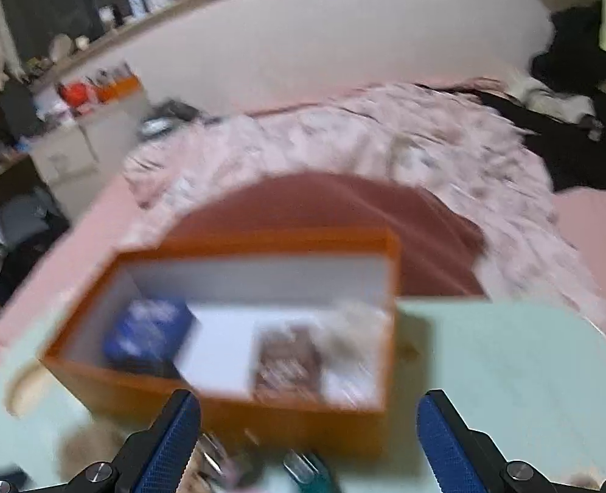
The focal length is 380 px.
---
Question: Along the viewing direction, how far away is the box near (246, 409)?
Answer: 0.159 m, roughly.

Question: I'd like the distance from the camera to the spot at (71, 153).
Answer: I'd estimate 1.201 m.

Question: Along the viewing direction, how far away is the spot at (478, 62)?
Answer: I'd estimate 1.052 m.

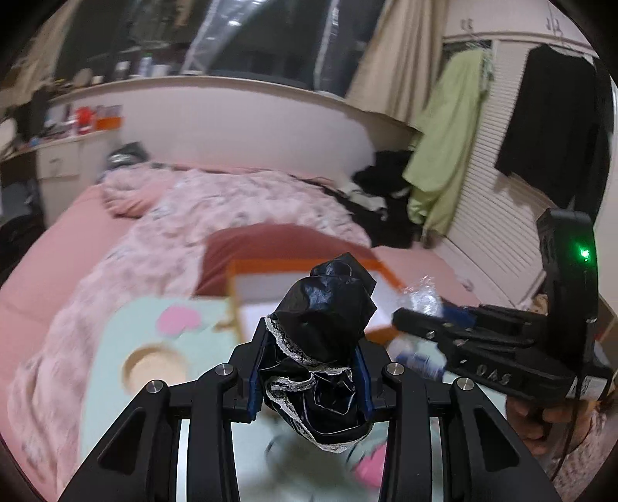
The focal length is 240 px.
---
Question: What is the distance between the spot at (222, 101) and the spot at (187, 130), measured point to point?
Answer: Approximately 0.254 m.

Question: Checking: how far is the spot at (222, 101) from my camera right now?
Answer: Around 1.011 m.

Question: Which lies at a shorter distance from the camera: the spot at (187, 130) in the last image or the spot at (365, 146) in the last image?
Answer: I'd say the spot at (187, 130) in the last image.

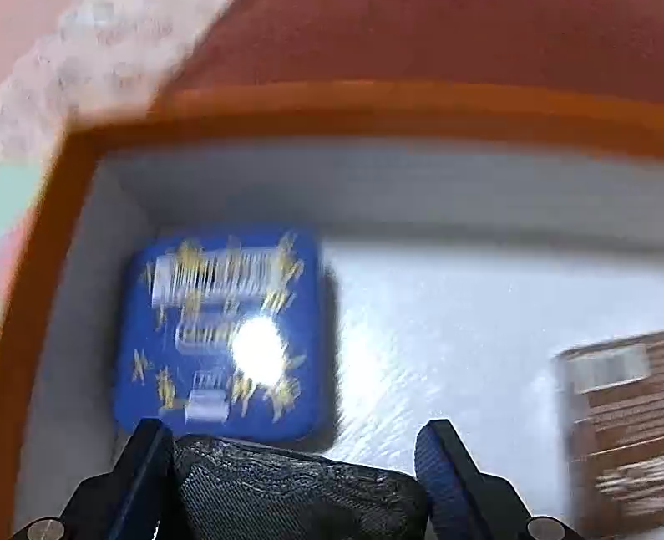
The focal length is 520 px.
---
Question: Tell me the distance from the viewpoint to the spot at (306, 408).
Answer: 0.133 m.

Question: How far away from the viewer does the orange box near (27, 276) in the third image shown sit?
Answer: Estimated at 0.117 m.

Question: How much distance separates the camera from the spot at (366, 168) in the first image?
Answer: About 0.532 m from the camera.

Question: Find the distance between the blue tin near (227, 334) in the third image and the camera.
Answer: The blue tin near (227, 334) in the third image sits about 0.143 m away.

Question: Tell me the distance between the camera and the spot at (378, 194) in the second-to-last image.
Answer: Looks like 1.297 m.

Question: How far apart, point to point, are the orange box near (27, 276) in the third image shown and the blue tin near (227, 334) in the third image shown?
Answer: They're about 0.058 m apart.

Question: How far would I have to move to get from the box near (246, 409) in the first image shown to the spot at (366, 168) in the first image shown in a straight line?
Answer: It comes to 0.434 m.

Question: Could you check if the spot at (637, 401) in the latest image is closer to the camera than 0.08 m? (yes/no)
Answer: No

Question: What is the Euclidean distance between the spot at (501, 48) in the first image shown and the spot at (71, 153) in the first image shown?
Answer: I get 1.553 m.

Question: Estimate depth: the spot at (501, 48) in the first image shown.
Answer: Around 0.991 m.

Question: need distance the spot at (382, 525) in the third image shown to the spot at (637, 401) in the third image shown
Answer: 0.088 m or so.

